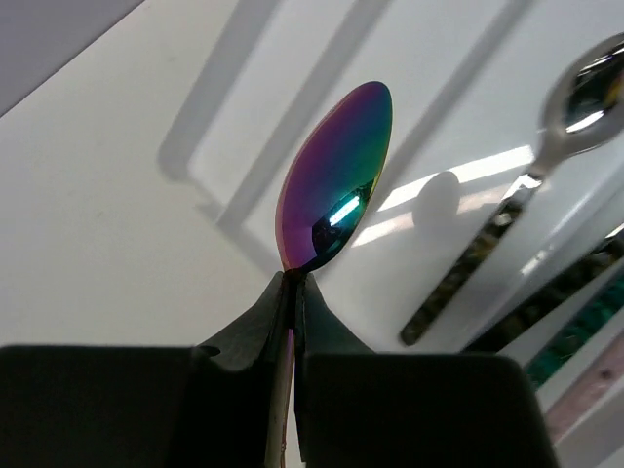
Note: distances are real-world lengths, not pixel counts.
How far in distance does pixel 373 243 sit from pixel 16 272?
1.502ft

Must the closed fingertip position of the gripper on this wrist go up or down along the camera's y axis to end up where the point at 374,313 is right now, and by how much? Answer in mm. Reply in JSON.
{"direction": "down", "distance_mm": 36}

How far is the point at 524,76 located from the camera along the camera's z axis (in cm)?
22.8

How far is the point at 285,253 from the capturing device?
13.6 centimetres

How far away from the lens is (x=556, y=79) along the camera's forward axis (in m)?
0.222

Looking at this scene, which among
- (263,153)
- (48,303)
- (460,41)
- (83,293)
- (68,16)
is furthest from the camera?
(48,303)

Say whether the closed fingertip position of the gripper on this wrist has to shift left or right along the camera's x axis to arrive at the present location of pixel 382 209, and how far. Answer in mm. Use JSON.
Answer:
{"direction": "right", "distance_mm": 56}

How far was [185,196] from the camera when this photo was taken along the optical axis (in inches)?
13.69

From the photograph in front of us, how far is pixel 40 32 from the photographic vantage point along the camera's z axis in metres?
0.374

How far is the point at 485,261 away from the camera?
243 millimetres

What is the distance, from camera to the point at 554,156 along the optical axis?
22.4cm

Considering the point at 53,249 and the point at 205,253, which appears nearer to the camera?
the point at 205,253

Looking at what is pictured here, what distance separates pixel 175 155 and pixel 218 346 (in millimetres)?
309

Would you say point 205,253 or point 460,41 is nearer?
point 460,41

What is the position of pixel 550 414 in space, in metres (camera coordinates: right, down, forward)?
(0.145, 0.107, 0.230)

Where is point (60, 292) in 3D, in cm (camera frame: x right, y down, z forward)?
(-28.8, 6.1, 43.3)

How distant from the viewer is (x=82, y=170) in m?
0.407

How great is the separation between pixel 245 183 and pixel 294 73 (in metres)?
0.094

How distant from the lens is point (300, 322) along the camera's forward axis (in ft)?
0.316

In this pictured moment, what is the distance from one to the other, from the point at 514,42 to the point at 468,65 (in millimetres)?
28

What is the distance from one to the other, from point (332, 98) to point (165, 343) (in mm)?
273

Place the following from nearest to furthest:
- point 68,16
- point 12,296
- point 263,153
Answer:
point 263,153
point 68,16
point 12,296

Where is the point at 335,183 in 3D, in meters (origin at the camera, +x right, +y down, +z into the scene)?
(0.008, -0.019, 0.132)

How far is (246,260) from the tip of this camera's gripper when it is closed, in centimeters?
18.1

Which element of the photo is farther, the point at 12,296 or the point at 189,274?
the point at 12,296

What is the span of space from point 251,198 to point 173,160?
0.320 feet

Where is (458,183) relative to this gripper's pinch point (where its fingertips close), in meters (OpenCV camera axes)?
(0.101, -0.053, 0.098)
